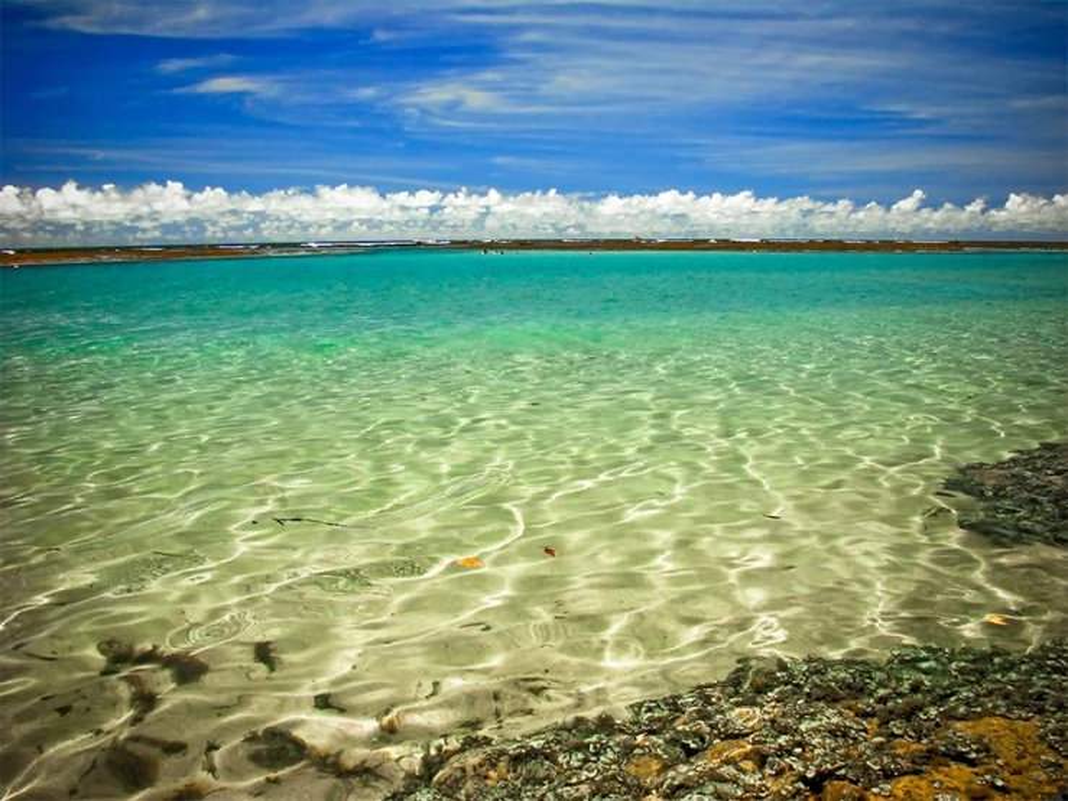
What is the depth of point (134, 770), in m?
2.682
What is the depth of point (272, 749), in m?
2.775
